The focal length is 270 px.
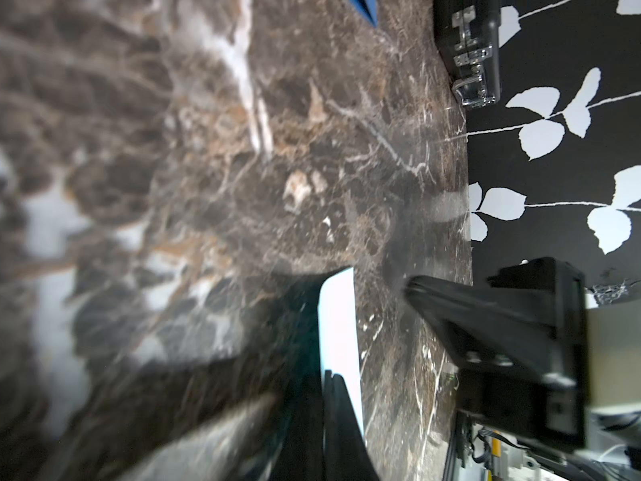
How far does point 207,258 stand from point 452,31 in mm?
365

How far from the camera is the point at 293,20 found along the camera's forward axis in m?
0.098

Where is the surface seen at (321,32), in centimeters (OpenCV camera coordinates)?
(0.1, -8.3, 11.3)

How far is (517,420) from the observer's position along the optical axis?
14.6 cm

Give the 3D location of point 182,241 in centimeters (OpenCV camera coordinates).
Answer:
(-3.2, 0.0, 6.4)

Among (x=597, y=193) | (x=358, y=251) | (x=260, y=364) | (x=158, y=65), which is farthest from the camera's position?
(x=597, y=193)

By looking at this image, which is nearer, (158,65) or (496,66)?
(158,65)

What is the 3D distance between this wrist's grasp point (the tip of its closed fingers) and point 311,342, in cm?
1.6

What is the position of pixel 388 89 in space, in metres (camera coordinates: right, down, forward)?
(0.047, -0.097, 0.180)

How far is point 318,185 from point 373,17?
0.388 feet

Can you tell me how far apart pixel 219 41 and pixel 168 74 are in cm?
2.0

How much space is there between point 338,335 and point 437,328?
75 millimetres

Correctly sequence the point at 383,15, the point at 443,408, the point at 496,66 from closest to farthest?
1. the point at 383,15
2. the point at 443,408
3. the point at 496,66

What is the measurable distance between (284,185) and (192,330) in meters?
0.051

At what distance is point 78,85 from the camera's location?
0.049 meters

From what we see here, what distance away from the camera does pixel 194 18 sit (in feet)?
0.219

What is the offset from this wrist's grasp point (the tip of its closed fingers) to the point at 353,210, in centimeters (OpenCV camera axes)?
(1.4, -6.3, 3.9)

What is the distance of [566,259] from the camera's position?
598mm

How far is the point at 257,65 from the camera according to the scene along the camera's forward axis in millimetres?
83

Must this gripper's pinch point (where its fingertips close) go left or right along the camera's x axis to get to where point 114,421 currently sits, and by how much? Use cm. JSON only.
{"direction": "left", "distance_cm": 4.2}

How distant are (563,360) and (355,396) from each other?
0.093 meters

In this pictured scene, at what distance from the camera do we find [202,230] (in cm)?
6.9

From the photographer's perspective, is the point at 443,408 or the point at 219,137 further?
the point at 443,408

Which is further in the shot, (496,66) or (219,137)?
(496,66)

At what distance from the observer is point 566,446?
0.409ft

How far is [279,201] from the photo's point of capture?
0.301ft

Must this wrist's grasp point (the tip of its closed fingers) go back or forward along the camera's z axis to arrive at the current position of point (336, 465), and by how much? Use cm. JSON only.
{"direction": "back", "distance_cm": 3.6}
